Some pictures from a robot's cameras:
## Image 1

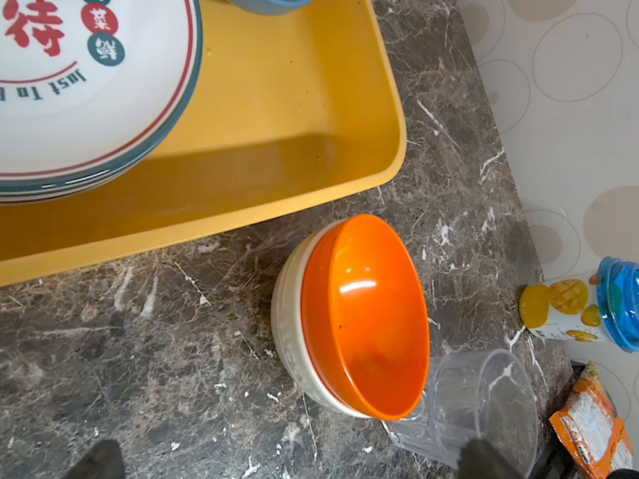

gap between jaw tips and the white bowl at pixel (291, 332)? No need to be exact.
0.14 meters

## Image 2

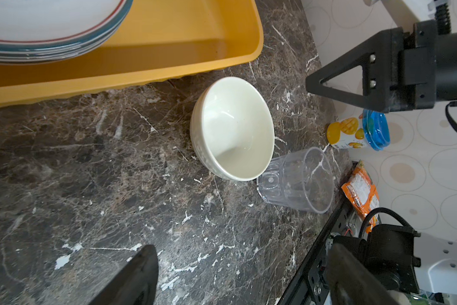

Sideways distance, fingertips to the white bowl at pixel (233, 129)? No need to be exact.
0.01 meters left

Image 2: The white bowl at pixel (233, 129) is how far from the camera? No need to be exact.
0.31 meters

